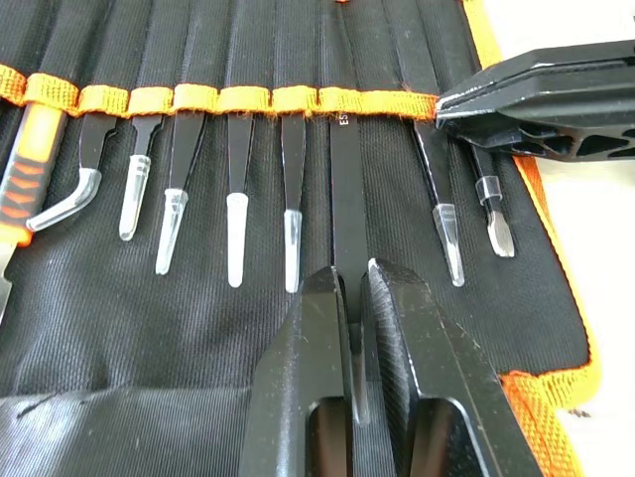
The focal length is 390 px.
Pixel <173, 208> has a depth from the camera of 110 mm.
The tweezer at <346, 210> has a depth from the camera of 115 mm.
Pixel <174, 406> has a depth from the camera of 88 mm.
